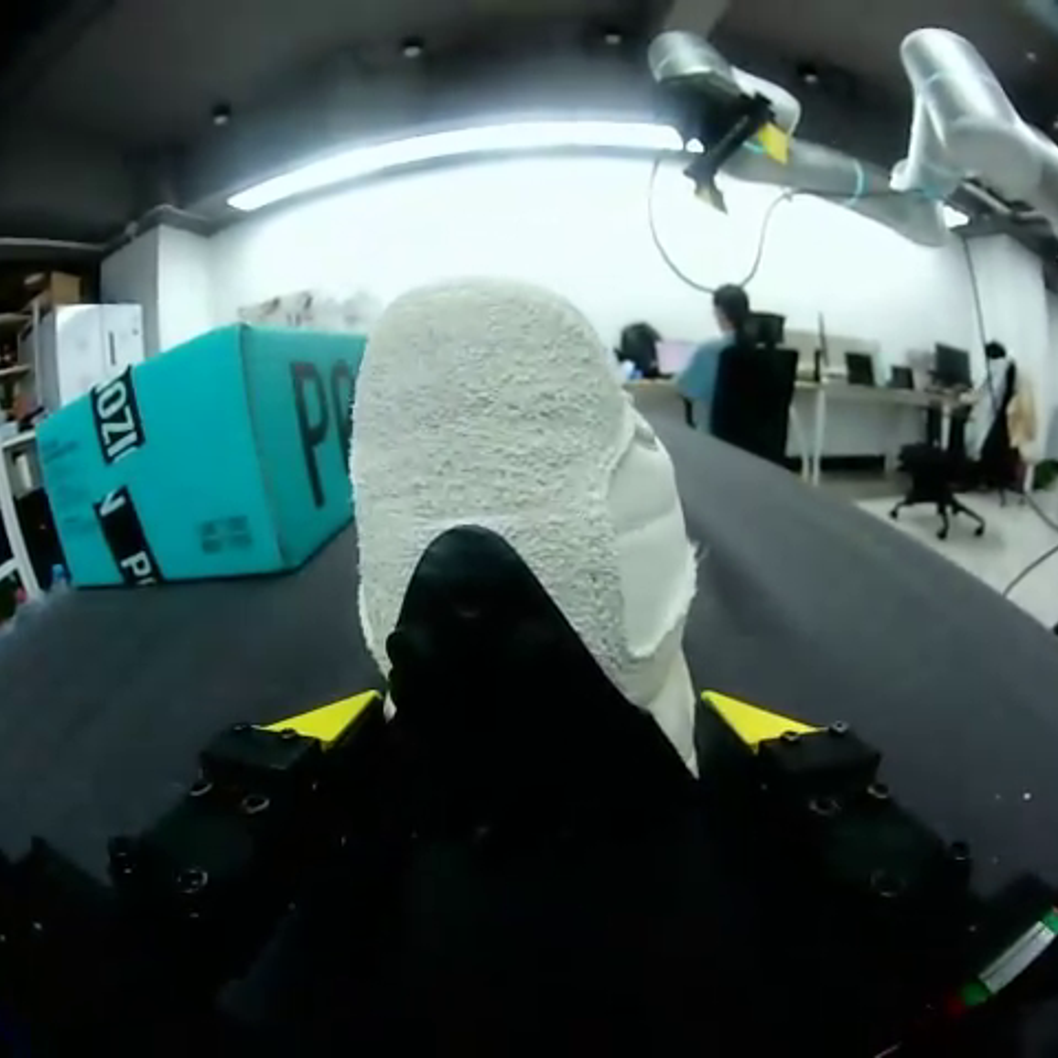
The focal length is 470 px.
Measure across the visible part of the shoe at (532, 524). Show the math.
Actual span ≈ 6.5 cm
Edges: (358, 524), (684, 524)
Span in pixels = 684 − 358 = 326 px
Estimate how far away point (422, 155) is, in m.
2.224
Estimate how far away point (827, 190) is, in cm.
46.0
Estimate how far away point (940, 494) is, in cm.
207.5
